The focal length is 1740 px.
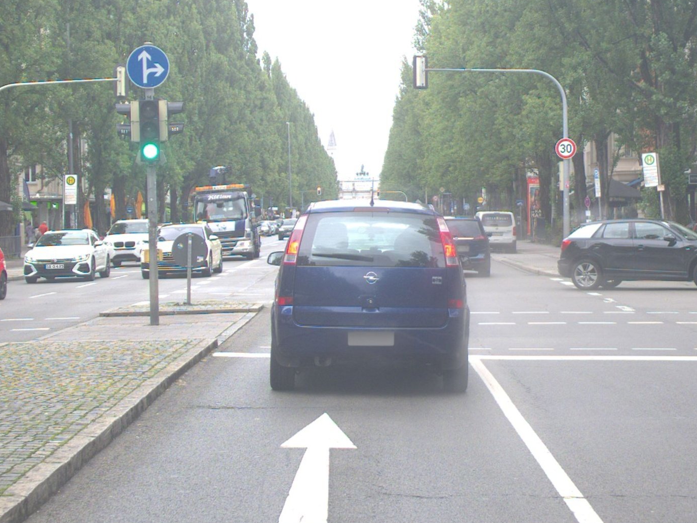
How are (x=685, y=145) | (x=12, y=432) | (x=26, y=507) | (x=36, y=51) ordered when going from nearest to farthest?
(x=26, y=507) < (x=12, y=432) < (x=685, y=145) < (x=36, y=51)

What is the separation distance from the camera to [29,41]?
7638cm

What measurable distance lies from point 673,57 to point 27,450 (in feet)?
166

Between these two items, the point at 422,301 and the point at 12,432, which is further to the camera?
the point at 422,301

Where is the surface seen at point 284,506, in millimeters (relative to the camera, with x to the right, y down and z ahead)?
(-329, 1261, 9017)

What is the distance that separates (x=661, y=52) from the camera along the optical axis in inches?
2344

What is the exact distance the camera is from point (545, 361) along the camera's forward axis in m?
18.1

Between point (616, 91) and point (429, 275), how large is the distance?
50.2 metres

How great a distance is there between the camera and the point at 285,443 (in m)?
11.5

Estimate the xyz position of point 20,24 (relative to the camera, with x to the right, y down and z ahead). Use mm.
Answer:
(-14292, -10262, 75812)

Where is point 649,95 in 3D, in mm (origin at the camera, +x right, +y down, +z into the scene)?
(10068, -5515, 57916)

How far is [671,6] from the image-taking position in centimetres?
5877

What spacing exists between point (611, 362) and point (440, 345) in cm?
461

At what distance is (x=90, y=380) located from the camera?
47.6ft

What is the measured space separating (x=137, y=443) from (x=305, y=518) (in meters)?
2.85

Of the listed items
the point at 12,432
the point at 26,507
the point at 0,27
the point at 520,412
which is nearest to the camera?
the point at 26,507

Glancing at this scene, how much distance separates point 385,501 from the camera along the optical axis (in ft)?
30.3

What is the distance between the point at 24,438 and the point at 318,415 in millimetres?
2809

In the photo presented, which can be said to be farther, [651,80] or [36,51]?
[36,51]

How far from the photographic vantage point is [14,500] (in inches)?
335

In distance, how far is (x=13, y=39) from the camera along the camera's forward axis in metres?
63.3

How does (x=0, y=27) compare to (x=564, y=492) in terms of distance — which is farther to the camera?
(x=0, y=27)

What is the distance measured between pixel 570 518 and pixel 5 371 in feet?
26.8
